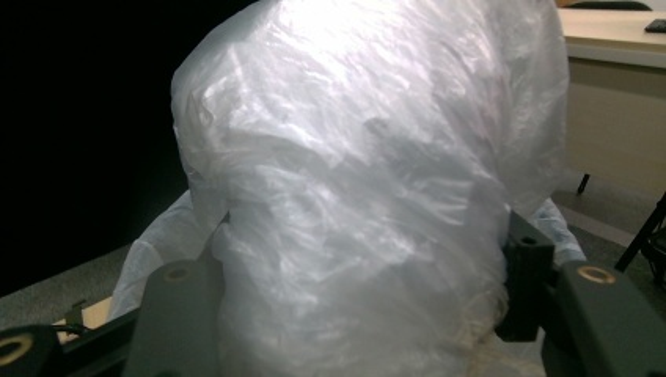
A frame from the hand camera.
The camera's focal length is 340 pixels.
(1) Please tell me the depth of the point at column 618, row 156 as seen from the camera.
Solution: Maybe 130.2 centimetres.
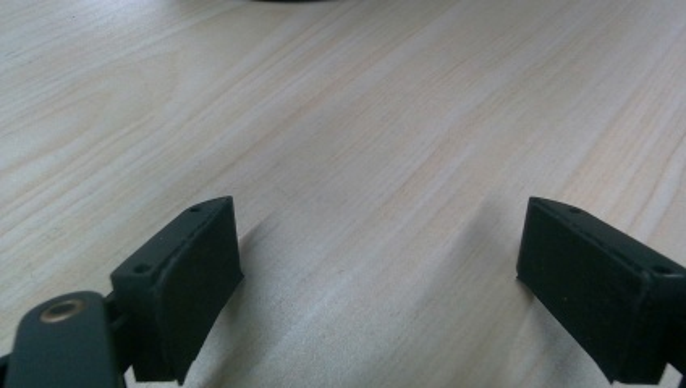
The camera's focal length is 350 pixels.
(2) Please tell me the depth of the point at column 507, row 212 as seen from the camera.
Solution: Maybe 12.8 centimetres.
